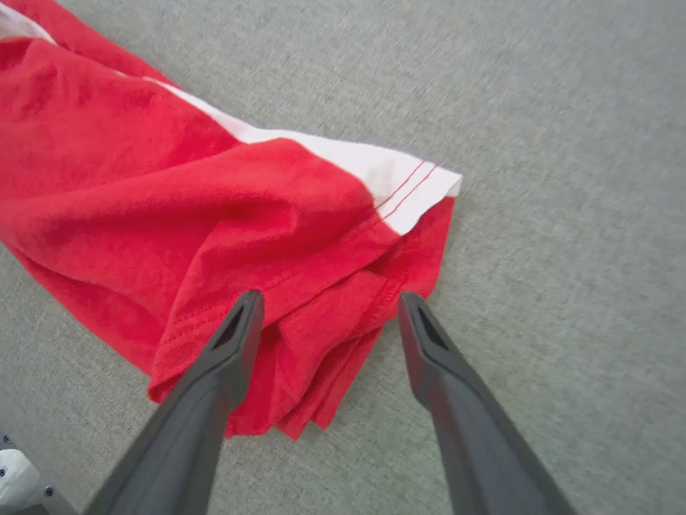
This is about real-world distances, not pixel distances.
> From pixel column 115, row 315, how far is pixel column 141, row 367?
26 mm.
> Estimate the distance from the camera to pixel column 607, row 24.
217 mm.
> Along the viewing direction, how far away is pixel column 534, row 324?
152 mm.
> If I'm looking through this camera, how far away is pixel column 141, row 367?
146 mm.
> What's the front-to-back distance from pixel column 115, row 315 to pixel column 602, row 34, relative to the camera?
64 mm.
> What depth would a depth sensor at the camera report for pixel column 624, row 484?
133 mm.
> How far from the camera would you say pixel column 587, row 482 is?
134 mm.
